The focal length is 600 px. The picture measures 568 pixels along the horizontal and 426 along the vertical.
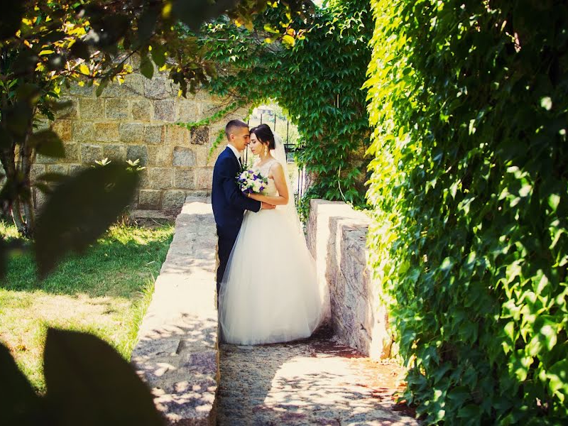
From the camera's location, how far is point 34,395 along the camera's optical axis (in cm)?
30

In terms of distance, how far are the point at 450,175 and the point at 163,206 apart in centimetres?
624

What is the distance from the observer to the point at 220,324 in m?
5.55

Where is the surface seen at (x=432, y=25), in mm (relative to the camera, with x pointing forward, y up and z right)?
(2485, 773, 612)

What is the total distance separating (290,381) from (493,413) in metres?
1.44

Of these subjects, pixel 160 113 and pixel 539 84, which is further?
pixel 160 113

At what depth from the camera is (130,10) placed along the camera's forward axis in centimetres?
55

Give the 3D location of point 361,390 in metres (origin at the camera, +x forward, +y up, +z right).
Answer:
(3.42, -1.01, 0.44)

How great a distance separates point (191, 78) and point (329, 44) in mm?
5919

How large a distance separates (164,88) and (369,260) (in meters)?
5.41

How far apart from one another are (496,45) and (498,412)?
135 centimetres

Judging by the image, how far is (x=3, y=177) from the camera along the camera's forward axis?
0.41 m

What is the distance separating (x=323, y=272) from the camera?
631 centimetres

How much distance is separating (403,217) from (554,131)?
1.31m

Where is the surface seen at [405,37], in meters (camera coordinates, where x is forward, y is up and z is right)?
(2.90, 0.84, 0.58)

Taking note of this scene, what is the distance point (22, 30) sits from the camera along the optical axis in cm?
91

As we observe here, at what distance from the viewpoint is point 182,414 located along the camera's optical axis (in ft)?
7.12

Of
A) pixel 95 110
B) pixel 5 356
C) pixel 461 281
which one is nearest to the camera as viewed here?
pixel 5 356

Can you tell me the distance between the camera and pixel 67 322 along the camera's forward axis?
1.09 ft

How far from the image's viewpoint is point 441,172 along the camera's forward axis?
100 inches

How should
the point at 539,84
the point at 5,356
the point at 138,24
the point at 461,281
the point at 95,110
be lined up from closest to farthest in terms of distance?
the point at 5,356
the point at 138,24
the point at 539,84
the point at 461,281
the point at 95,110

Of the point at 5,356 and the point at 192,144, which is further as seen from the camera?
the point at 192,144

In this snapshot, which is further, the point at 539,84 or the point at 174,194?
the point at 174,194
